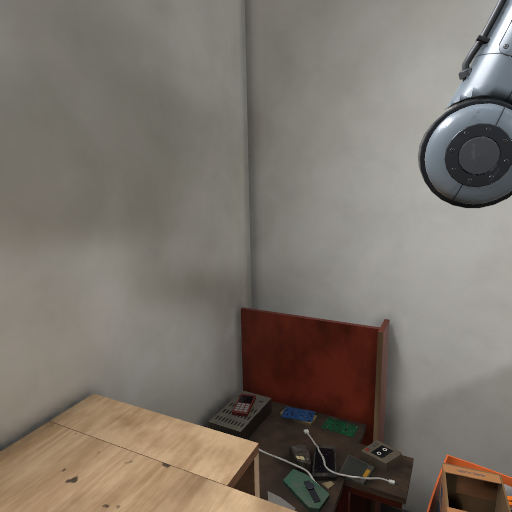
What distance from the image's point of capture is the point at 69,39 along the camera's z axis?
76.5 centimetres

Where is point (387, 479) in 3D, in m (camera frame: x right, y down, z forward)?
(0.338, 0.574, 1.077)

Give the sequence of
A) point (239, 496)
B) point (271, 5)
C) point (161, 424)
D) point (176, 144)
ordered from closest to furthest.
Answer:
1. point (239, 496)
2. point (161, 424)
3. point (176, 144)
4. point (271, 5)

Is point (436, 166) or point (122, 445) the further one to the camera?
point (122, 445)

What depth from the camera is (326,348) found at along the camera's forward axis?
1.316 m

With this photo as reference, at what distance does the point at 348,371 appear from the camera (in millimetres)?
1298

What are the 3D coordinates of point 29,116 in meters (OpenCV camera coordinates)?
(-0.382, -0.235, 0.707)

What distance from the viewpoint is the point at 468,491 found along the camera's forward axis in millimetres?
710

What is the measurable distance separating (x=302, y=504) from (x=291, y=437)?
0.255m

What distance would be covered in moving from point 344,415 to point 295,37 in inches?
46.54

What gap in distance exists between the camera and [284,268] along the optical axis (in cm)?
144.0

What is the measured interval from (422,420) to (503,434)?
22.1 cm

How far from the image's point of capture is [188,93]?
1095 mm

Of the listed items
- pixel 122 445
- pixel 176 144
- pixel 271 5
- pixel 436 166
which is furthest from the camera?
pixel 271 5

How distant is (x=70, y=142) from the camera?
2.571ft

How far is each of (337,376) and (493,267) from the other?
1.813 ft

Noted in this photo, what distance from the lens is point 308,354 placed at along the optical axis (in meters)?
1.349

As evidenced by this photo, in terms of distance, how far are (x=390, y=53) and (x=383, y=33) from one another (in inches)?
2.29

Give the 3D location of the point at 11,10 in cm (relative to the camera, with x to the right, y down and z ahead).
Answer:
(-38.9, -39.0, 66.7)

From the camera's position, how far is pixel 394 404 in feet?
4.462

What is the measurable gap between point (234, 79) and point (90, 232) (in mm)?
727

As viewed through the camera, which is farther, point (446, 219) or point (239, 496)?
point (446, 219)

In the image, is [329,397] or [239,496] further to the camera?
[329,397]
